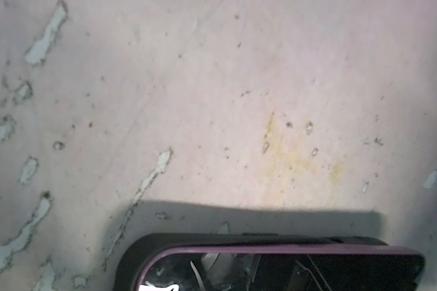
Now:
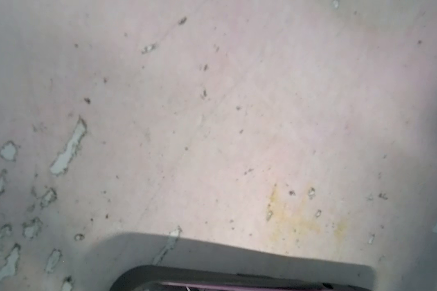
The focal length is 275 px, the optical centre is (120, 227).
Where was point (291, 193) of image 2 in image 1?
[288, 125]
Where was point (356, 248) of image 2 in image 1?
[350, 195]
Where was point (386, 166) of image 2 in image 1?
[383, 108]
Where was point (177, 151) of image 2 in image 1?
[169, 59]
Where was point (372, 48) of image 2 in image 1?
out of view
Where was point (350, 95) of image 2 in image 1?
[351, 22]
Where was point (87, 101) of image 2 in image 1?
out of view
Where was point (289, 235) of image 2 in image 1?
[285, 172]
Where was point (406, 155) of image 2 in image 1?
[403, 98]
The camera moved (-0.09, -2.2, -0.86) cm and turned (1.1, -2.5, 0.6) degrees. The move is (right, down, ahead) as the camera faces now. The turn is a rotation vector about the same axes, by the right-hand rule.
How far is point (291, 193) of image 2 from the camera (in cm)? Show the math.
In image 1: (288, 125)
Lens distortion: small, but non-square pixels can throw off triangulation
Depth ≈ 11.0 cm
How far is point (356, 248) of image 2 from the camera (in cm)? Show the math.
In image 1: (350, 195)
Lens distortion: small
With the camera's turn undone = (350, 195) rotated by (-1.1, 2.5, -0.6) degrees = (370, 197)
Parallax in y = 197 − 248 = -51 px
Pixels from centre = 197 − 227 = -30 px
Depth = (focal length × move down − pixels from centre × move ahead) ÷ parallax = (275 × (-2.2) − (-30) × (-0.86)) ÷ (-51) = (-605 − 25.8) ÷ (-51) = -630.8 ÷ (-51) = 12.4 cm
